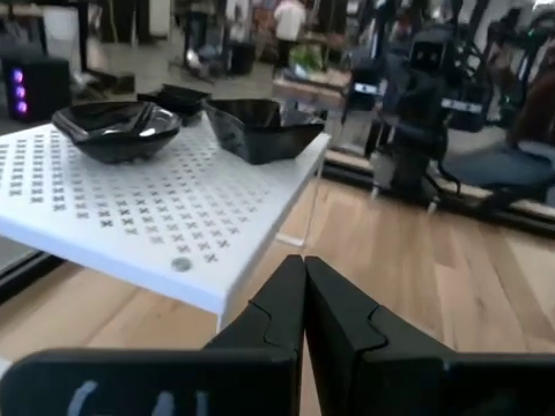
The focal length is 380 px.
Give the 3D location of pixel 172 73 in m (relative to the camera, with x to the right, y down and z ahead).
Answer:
(-1.304, -1.678, 4.655)

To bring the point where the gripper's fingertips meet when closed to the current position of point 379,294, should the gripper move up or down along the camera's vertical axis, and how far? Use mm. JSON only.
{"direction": "down", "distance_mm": 83}

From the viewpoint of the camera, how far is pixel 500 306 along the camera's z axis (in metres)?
0.46

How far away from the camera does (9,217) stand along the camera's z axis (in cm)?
19.8

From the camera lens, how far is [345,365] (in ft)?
0.22

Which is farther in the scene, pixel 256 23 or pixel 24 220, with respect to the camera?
pixel 256 23

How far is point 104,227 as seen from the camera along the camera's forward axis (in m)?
0.20

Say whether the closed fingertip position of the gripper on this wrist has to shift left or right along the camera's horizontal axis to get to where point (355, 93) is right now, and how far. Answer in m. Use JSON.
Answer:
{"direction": "right", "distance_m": 0.105}

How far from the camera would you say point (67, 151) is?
286 millimetres

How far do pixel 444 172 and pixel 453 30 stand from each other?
0.28m

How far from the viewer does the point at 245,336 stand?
0.06 metres

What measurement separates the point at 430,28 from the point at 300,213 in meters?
0.32

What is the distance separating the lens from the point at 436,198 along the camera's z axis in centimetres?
69.9

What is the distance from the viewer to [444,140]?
668 mm

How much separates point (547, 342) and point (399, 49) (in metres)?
0.41

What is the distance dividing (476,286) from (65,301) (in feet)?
1.61

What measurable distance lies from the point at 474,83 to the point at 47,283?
56.8 cm

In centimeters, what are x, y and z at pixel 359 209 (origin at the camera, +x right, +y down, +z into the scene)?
(14.1, 0.3, 64.9)

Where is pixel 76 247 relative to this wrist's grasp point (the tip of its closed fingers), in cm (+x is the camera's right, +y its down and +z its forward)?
(-11.1, 0.0, 7.9)

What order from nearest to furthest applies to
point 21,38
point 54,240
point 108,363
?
point 108,363
point 54,240
point 21,38

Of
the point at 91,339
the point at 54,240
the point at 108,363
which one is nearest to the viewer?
the point at 108,363

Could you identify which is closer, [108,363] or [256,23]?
[108,363]

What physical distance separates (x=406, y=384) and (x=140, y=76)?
5.01 meters

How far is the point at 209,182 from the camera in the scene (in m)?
0.28

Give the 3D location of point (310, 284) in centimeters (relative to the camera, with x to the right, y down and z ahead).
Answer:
(0.8, 1.8, 8.6)

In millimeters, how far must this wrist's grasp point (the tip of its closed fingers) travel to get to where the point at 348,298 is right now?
33
